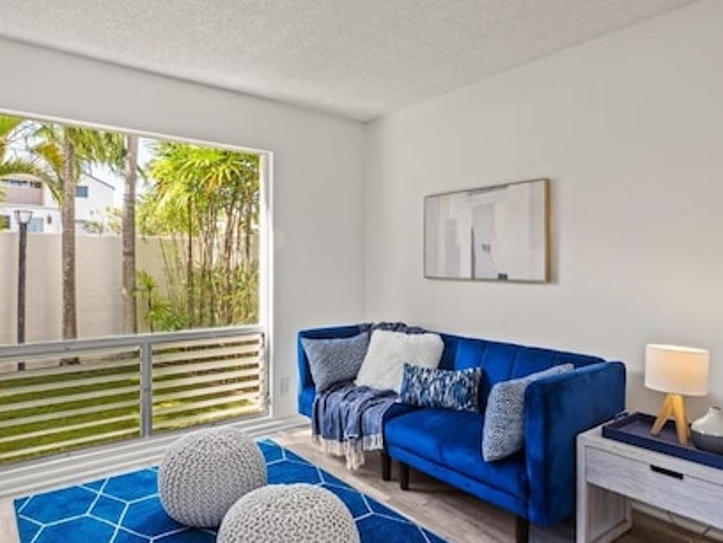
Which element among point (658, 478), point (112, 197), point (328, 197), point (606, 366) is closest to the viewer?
point (658, 478)

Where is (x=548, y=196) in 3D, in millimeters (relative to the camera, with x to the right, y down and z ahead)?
(1089, -440, 3332)

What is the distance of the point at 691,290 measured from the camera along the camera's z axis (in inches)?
110

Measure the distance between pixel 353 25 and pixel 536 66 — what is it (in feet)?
4.07

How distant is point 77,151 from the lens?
3.26 meters

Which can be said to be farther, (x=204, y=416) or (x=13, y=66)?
(x=204, y=416)

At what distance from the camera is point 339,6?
2620 mm

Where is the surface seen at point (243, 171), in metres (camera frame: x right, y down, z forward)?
(-0.94, -0.78, 4.09)

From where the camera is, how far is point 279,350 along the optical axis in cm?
406

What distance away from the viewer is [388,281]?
14.5 feet

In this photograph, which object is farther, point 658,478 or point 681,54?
point 681,54

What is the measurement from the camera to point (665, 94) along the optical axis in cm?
289

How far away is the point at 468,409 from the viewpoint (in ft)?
10.0

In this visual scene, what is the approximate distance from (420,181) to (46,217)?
2.65m

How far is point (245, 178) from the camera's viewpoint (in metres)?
4.11

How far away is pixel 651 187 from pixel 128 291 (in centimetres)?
315

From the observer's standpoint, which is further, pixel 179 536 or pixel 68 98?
pixel 68 98

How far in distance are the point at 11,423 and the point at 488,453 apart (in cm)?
266

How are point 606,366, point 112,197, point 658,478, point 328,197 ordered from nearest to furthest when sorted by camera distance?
point 658,478, point 606,366, point 112,197, point 328,197

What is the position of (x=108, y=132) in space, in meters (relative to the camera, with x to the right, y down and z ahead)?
(-1.64, -0.90, 3.28)

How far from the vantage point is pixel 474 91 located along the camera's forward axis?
12.4 ft

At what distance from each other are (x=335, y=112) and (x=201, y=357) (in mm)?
2245

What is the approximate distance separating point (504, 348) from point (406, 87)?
6.29 ft
